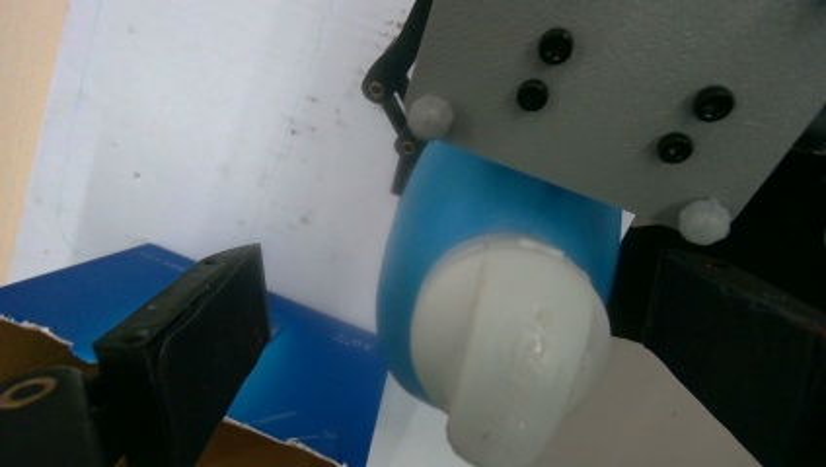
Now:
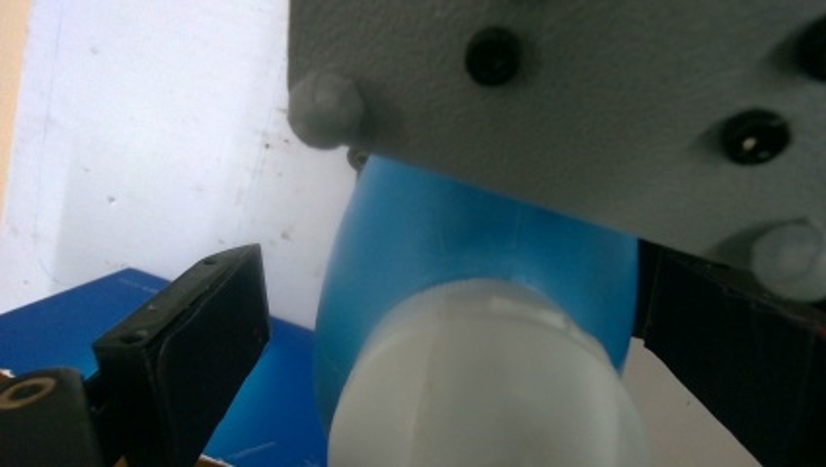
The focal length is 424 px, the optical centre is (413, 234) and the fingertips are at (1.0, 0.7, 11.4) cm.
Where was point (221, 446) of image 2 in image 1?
[245, 412]
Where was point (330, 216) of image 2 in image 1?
[350, 204]
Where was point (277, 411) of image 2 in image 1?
[296, 385]
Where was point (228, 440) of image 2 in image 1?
[252, 406]
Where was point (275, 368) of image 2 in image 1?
[290, 348]
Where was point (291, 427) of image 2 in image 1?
[309, 400]
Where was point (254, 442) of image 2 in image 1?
[276, 410]
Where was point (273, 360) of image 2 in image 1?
[287, 342]
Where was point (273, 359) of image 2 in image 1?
[287, 340]
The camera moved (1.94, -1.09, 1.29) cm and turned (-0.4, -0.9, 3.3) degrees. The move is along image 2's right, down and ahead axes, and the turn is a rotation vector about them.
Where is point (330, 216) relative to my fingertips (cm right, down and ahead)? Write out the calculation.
In image 1: (350, 204)
Lens distortion: small
Without the rotation = (350, 204) rotated by (0.4, 0.9, -3.3) degrees = (355, 205)
Disparity in x = 355 − 330 = 25 px
Pixels from centre = 355 − 413 = -58 px
Depth = (focal length × move right − pixels from centre × move ahead) / disparity = (424 × 1.94 − (-58) × 1.29) / 25 = (822.56 − (-74.82)) / 25 = 897.38 / 25 = 35.9 cm
Right of the camera = (x − centre x) × depth / focal length = (330 − 413) × 35.9 / 424 = -7.0 cm
Down from the camera = (y − centre y) × depth / focal length = (216 − 234) × 35.9 / 424 = -1.5 cm
Offset = (right, down, depth) − fingertips = (-7.0, -1.5, 35.9) − (1.0, 0.7, 11.4) = (-8.0, -2.2, 24.5) cm
Between the fingers? no
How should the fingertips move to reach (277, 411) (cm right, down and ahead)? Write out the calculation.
In image 1: (296, 385)
Lens distortion: small
Without the rotation = (296, 385) rotated by (0.4, 0.9, -3.3) degrees = (312, 387)
Disparity in x = 312 − 277 = 35 px
Pixels from centre = 312 − 413 = -101 px
Depth = (focal length × move right − pixels from centre × move ahead) / disparity = (424 × 1.94 − (-101) × 1.29) / 35 = (822.56 − (-130.29)) / 35 = 952.85 / 35 = 27.2 cm
Right of the camera ≈ -8.8 cm
Down from the camera ≈ 11.5 cm
Offset = (right, down, depth) − fingertips = (-8.8, 11.5, 27.2) − (1.0, 0.7, 11.4) = (-9.8, 10.8, 15.8) cm
Between the fingers? no
